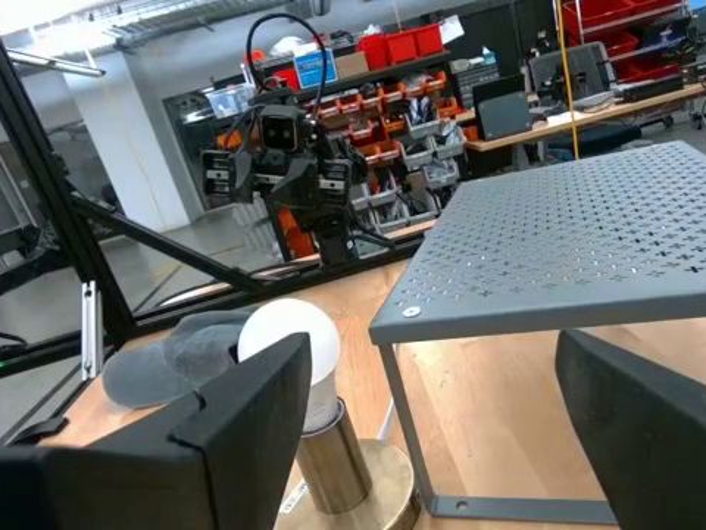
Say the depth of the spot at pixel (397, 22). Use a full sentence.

From where the picture was taken, the spot at pixel (397, 22) is about 496.8cm away.

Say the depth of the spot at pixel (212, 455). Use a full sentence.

From where the picture was taken, the spot at pixel (212, 455) is about 6.2cm away.

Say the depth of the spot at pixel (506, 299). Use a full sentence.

From where the picture was taken, the spot at pixel (506, 299) is about 23.7cm away.

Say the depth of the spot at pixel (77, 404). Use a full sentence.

From where the picture was taken, the spot at pixel (77, 404) is about 62.4cm away.

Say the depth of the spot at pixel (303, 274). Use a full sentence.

From where the picture was taken, the spot at pixel (303, 274) is about 79.0cm away.

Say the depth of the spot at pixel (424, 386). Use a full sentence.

From where the picture was taken, the spot at pixel (424, 386) is about 43.0cm away.

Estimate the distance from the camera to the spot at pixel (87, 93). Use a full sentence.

From the lens, the spot at pixel (87, 93) is about 551.4cm away.

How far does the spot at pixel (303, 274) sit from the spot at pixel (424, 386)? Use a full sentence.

Between the spot at pixel (424, 386) and the spot at pixel (303, 274), the distance is 39.9cm.

